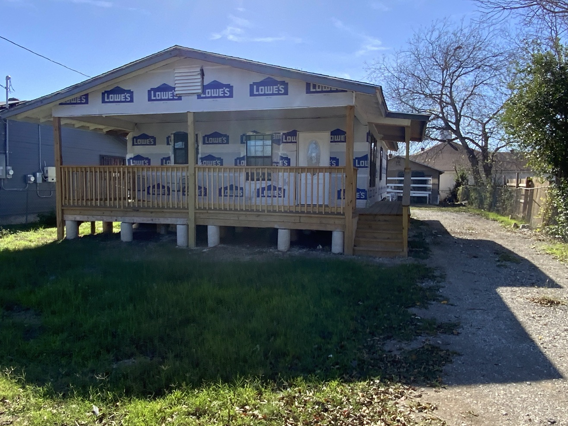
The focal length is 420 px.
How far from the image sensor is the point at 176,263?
318 inches

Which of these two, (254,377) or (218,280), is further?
(218,280)

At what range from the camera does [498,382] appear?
3787 millimetres

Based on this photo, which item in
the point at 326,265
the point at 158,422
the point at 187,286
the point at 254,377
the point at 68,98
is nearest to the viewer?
the point at 158,422

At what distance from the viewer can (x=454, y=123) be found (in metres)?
26.9

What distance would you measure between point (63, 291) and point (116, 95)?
576 centimetres

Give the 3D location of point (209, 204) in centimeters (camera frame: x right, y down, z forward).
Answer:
(-185, -22, 1036)

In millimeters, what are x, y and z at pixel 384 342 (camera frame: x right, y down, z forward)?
(1113, 1438, 4654)

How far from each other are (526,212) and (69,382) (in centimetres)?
1625

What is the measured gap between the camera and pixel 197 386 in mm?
3650

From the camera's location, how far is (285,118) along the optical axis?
1172cm

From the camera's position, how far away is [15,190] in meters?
14.7

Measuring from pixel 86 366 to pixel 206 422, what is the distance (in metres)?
1.60

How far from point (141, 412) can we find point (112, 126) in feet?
34.6

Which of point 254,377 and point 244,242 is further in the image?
point 244,242

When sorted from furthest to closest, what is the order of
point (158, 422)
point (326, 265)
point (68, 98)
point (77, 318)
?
1. point (68, 98)
2. point (326, 265)
3. point (77, 318)
4. point (158, 422)

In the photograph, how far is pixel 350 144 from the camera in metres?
8.64

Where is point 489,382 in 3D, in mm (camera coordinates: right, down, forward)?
(1862, 1528, 3798)

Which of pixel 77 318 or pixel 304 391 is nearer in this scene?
pixel 304 391

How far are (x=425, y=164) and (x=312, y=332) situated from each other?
30.2 metres

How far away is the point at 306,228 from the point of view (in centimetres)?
944

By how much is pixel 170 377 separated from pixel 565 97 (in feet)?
40.4

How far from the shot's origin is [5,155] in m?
14.1
